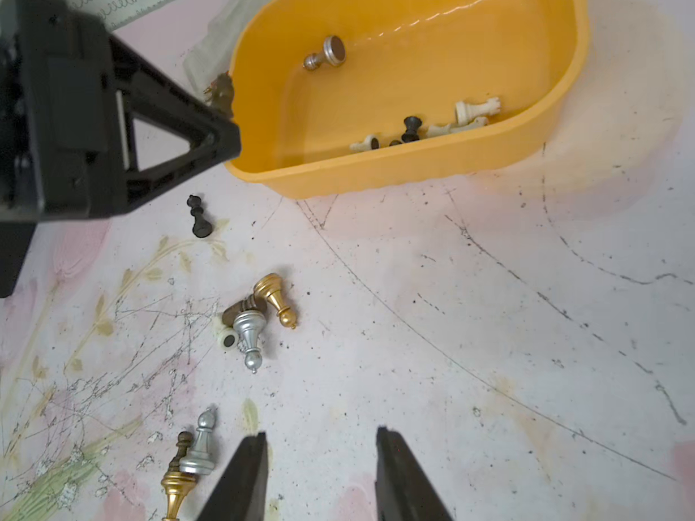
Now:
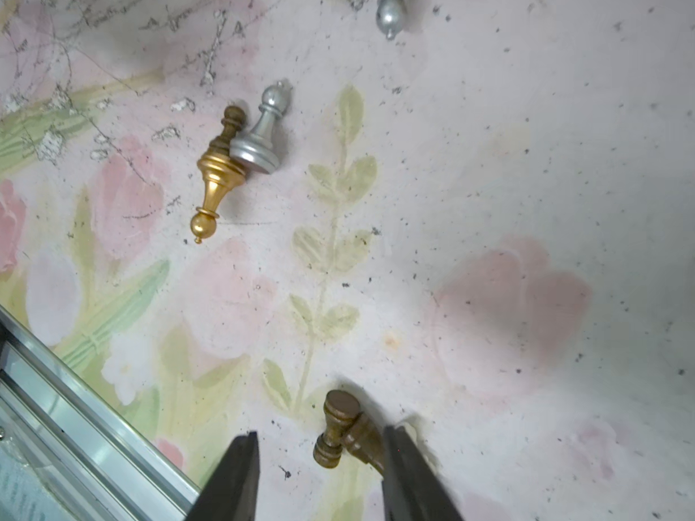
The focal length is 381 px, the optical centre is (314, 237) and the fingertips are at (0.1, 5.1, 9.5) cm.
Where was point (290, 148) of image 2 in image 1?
[221, 450]
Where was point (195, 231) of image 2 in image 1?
out of view
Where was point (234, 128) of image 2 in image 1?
[185, 447]
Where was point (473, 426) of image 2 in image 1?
out of view
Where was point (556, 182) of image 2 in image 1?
[365, 430]
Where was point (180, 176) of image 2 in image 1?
[156, 492]
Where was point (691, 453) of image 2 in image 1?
out of view
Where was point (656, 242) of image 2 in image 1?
[426, 453]
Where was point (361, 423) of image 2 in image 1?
out of view
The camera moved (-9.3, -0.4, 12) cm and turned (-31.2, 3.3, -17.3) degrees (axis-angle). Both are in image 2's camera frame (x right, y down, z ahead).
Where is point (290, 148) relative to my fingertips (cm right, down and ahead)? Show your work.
Same point in image 1: (221, 450)
Lens distortion: small
Without the rotation = (221, 450) rotated by (31.2, -3.3, 17.3) degrees = (185, 192)
Parallax in x = 185 - 290 = -105 px
Pixels from centre = 185 - 314 = -129 px
Depth = (focal length * move right - pixels from centre * move ahead) / parallax = (381 * (-9.3) - (-129) * 12) / (-105) = (-3543.3 - (-1548)) / (-105) = -1995.3 / (-105) = 19.0 cm
Right of the camera: about -1.2 cm
Down from the camera: about -4.1 cm
From the fingertips = (right, down, depth) - fingertips = (-1.2, -4.1, 19.0) - (0.1, 5.1, 9.5) = (-1.3, -9.2, 9.5) cm
Would closing now pinch that exact spot? no
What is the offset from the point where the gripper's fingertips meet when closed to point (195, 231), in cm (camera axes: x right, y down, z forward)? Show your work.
Same point in image 1: out of view, so can't triangulate
Depth by eye: about 19.1 cm
Right of the camera = (x - centre x) * depth / focal length = (195 - 314) * 19.1 / 381 = -6.0 cm
Down from the camera = (y - centre y) * depth / focal length = (231 - 237) * 19.1 / 381 = -0.3 cm
From the fingertips = (right, down, depth) - fingertips = (-6.0, -0.3, 19.1) - (0.1, 5.1, 9.5) = (-6.1, -5.4, 9.6) cm
Would closing now pinch that exact spot? no
